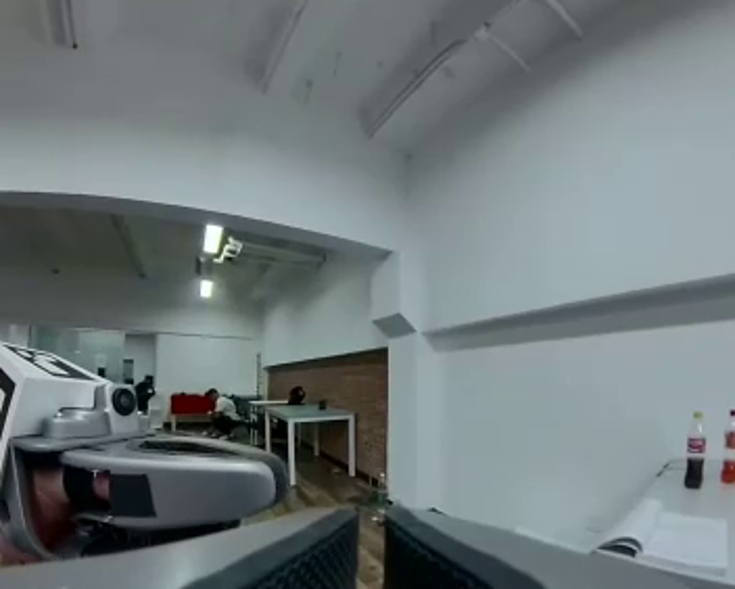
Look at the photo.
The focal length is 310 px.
From the viewpoint of this photo, the point at (568, 473) is 133 cm away.
The actual distance between the point at (314, 166) and the point at (460, 433) is close to 227 cm.
The camera is separated from the point at (92, 347) by 477 cm.
From the look of it, the point at (460, 433) is 206 cm from the camera.
As the crow flies, the point at (568, 473) to the point at (92, 347) is 714 cm.
The distance of the point at (149, 90) from the point at (512, 241) is about 267 cm.
The additional distance from the camera to the point at (314, 166), beyond the point at (512, 241), is 58 cm.
Seen from the camera, the point at (232, 287) lies at a depth of 590 cm.
